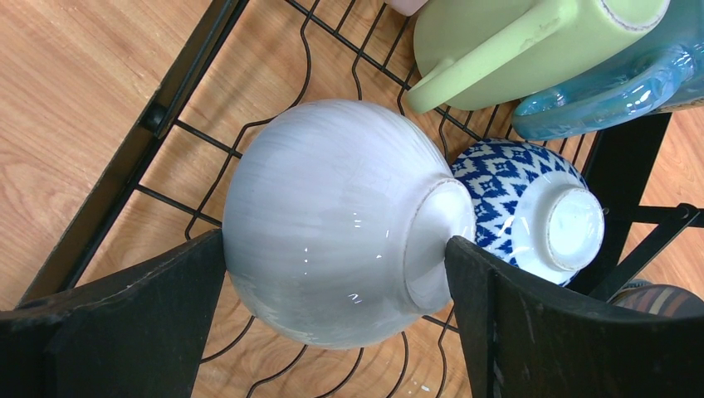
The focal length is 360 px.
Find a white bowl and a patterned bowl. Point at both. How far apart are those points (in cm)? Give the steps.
White bowl: pixel (348, 207), depth ≈ 12.3 cm
Patterned bowl: pixel (536, 206), depth ≈ 20.0 cm
Gap in the image plane ≈ 10.6 cm
Depth gap = 20.0 - 12.3 = 7.7 cm
Distance = √(gap in the image plane² + depth gap²) = √(10.6² + 7.7²) = 13.1 cm
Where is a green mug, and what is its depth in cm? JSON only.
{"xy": [500, 49], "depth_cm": 15.4}
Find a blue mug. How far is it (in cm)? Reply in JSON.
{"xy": [648, 80], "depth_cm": 16.5}
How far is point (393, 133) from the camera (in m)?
0.137
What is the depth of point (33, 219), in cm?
17.8
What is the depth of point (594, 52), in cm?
15.8
